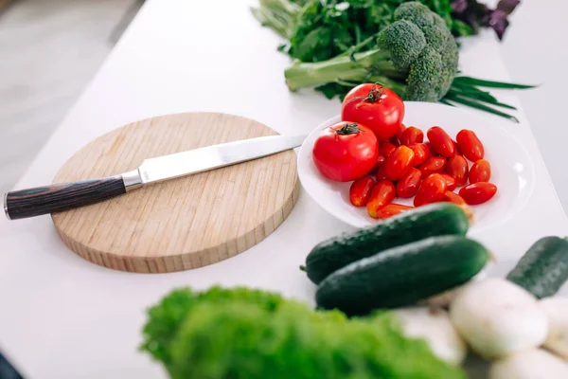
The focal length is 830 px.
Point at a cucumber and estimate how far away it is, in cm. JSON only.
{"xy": [402, 274], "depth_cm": 64.5}
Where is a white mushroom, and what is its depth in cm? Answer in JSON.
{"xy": [498, 317], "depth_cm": 61.5}
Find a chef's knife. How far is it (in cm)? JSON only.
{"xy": [140, 175], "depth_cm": 84.2}
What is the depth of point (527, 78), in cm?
117.1
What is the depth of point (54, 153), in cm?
95.6
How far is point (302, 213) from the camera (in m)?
0.850
